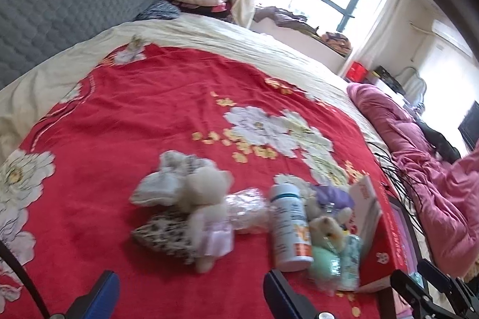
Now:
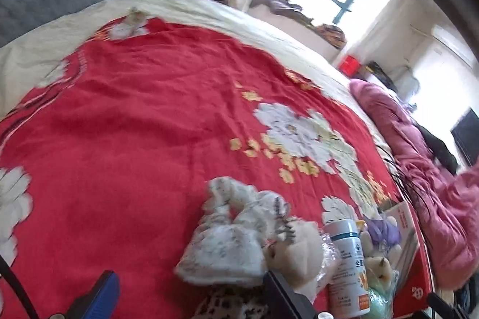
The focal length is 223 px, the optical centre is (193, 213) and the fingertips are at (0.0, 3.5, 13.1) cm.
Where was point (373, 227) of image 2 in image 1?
[319, 192]
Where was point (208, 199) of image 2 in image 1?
[158, 163]
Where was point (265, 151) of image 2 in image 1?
[223, 141]
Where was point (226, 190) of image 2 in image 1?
[169, 157]
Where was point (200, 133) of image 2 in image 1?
[170, 130]
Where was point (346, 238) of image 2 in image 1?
[284, 198]
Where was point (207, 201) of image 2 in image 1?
[158, 164]
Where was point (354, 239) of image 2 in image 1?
[292, 198]
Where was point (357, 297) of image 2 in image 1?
[293, 245]
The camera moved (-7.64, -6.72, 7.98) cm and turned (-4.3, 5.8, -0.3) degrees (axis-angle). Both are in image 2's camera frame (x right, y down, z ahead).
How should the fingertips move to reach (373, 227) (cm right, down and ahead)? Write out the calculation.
Match in image 1: (319, 192)
Lens distortion: too large to triangulate
Depth by eye: about 20.7 cm
Right of the camera: about 22.1 cm
Down from the camera: about 1.7 cm
From the fingertips = (right, down, depth) - fingertips = (22.1, 1.7, 20.7) - (0.0, 3.5, 13.1) = (22.1, -1.8, 7.6) cm
Between the fingers? no
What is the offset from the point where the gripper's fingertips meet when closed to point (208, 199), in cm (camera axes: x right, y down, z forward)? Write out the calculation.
Match in image 1: (158, 163)
Lens distortion: small
Corrected for the turn = (158, 163) rotated by (4.3, -5.8, 0.3) degrees = (134, 144)
Disparity in x = 134 - 208 = -74 px
Pixels from centre = 134 - 193 = -59 px
Depth = (focal length * move right - pixels from centre * move ahead) / disparity = (223 * (-7.64) - (-59) * 7.98) / (-74) = (-1703.72 - (-470.82)) / (-74) = -1232.9 / (-74) = 16.7 cm
Right of the camera = (x - centre x) * depth / focal length = (208 - 193) * 16.7 / 223 = 1.1 cm
Down from the camera = (y - centre y) * depth / focal length = (199 - 213) * 16.7 / 223 = -1.0 cm
From the fingertips = (right, down, depth) - fingertips = (1.1, -1.0, 16.7) - (0.0, 3.5, 13.1) = (1.1, -4.5, 3.6) cm
Between the fingers? no
